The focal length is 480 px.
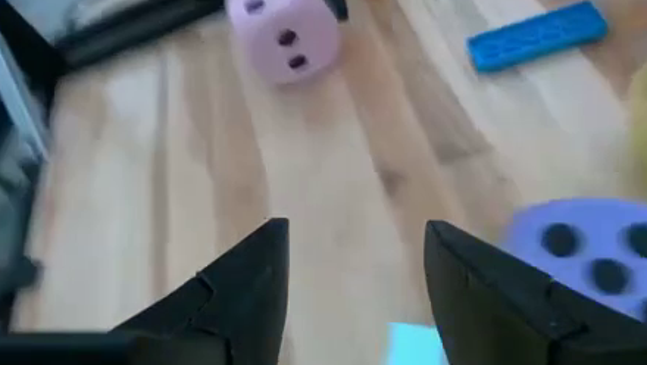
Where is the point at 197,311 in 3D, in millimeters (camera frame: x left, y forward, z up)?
(17, 64, -17)

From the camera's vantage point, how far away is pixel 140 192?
42.4 cm

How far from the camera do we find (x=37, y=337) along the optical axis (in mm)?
36

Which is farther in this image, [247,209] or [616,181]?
[247,209]

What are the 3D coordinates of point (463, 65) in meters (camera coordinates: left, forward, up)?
(-0.114, 0.387, 0.095)

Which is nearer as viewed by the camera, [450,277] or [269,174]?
[450,277]

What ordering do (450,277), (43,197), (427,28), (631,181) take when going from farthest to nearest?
(43,197) → (427,28) → (631,181) → (450,277)

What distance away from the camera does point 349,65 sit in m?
0.427

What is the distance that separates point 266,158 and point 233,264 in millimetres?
323

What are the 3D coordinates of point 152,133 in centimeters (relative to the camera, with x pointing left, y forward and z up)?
(16.7, 46.1, 4.8)

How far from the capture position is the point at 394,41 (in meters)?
0.425

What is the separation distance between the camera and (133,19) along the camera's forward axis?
0.549m

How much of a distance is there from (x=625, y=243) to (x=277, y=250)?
0.186m

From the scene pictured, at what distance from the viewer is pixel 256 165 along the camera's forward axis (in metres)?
0.400

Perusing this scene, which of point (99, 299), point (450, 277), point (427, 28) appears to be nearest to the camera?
point (450, 277)

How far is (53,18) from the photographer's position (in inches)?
23.96

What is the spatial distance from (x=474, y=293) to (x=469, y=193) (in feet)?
0.852

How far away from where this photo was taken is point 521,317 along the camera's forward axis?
0.067m

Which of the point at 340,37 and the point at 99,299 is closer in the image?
the point at 99,299

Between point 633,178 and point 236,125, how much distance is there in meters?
0.306

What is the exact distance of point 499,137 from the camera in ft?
1.130

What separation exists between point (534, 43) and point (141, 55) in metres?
0.409

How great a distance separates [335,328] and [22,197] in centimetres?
35.4
